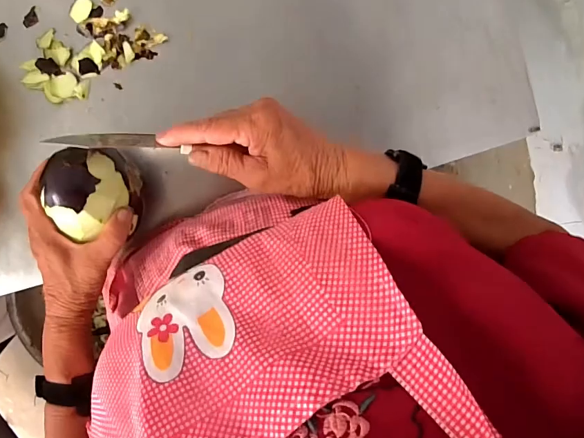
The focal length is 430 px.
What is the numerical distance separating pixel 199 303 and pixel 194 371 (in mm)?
44

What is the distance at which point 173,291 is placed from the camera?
0.258 m

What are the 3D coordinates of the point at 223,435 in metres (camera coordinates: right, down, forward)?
(-0.030, 0.106, 0.187)

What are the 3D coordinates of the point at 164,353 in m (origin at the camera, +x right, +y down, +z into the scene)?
(-0.070, 0.077, 0.224)

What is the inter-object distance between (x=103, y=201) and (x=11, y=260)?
20.5 cm

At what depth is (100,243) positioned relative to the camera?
317 millimetres

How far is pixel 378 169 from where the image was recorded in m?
0.330

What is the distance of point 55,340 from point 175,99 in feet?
0.854

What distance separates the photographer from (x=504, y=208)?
0.321m

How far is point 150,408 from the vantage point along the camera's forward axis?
19.8cm

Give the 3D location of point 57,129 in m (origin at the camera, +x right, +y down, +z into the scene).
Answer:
(-0.244, -0.096, 0.394)

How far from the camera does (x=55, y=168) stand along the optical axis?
0.300m

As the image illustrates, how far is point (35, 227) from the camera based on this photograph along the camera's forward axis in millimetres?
316

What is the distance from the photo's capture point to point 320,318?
221 millimetres

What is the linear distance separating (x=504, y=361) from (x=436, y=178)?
0.646 ft

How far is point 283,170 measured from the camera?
0.320 metres
